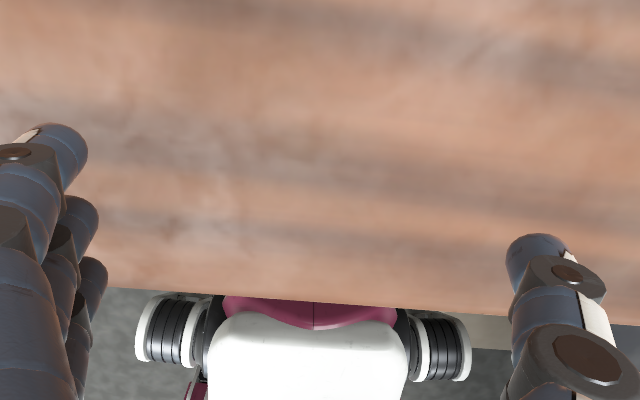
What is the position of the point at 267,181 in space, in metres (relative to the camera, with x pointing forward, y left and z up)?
(0.199, 0.025, 0.009)

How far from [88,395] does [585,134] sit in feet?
5.302

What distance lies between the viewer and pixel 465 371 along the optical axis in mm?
605

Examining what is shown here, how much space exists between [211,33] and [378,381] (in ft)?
1.607

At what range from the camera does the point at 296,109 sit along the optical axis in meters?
0.183

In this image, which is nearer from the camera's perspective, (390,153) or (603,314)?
(603,314)

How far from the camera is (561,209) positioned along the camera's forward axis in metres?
0.209

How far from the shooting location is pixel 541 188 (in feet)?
0.667

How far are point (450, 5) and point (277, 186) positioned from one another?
10.8cm

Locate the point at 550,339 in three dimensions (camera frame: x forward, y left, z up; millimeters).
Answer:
(89, -49, -30)

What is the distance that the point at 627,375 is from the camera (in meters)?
0.082

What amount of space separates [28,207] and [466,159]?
17.2cm

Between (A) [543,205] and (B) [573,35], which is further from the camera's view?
(A) [543,205]

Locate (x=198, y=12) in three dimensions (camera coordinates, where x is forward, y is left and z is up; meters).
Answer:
(0.165, 0.049, 0.075)

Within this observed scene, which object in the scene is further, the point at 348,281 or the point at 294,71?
the point at 348,281

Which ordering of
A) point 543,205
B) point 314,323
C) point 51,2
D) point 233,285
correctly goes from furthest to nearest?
point 314,323, point 233,285, point 543,205, point 51,2

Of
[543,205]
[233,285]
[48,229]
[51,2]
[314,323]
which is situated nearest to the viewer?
[48,229]

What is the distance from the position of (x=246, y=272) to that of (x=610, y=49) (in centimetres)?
19.9

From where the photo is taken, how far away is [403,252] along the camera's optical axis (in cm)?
22.0

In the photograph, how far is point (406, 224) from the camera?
0.695 ft

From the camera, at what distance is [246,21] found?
16.7cm

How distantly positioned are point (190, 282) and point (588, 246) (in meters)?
0.215

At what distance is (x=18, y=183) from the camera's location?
83mm
